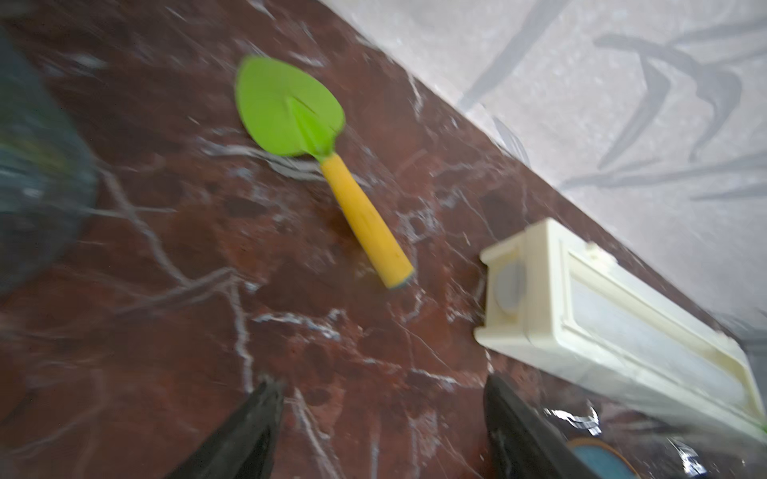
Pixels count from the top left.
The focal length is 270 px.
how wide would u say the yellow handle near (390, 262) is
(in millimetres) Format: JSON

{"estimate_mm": 22}

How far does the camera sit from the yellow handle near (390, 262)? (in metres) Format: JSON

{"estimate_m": 0.195}

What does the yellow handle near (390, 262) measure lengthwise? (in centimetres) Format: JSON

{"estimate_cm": 10.1}

